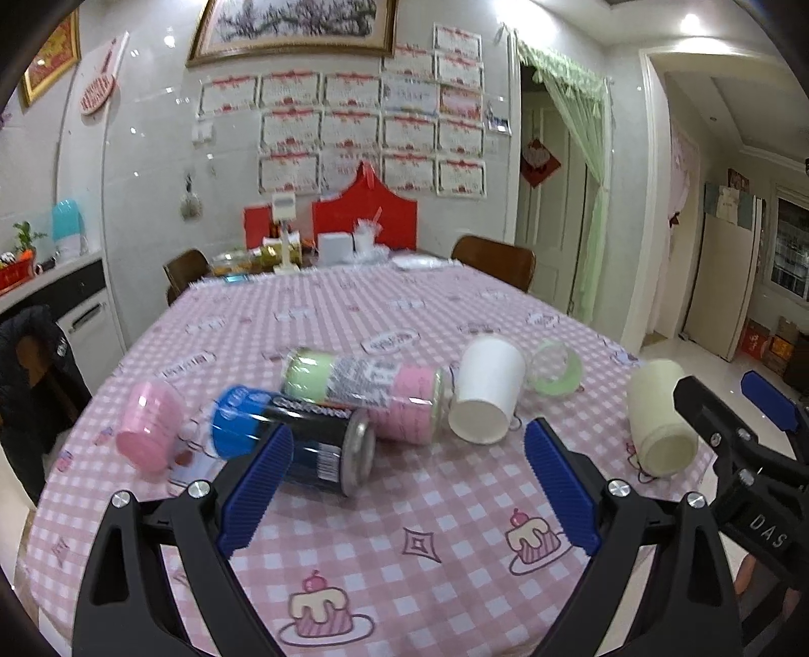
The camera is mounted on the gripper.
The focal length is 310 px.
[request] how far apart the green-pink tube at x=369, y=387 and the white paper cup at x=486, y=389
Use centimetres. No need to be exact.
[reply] Approximately 9 cm.
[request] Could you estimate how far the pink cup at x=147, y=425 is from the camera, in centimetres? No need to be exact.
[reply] The camera is 18 cm from the pink cup at x=147, y=425.
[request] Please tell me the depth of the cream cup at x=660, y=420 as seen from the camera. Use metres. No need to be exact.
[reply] Its depth is about 0.19 m.
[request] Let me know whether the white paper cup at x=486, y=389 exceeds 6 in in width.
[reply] no
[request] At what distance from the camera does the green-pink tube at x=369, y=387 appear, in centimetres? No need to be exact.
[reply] The depth is 24 cm.
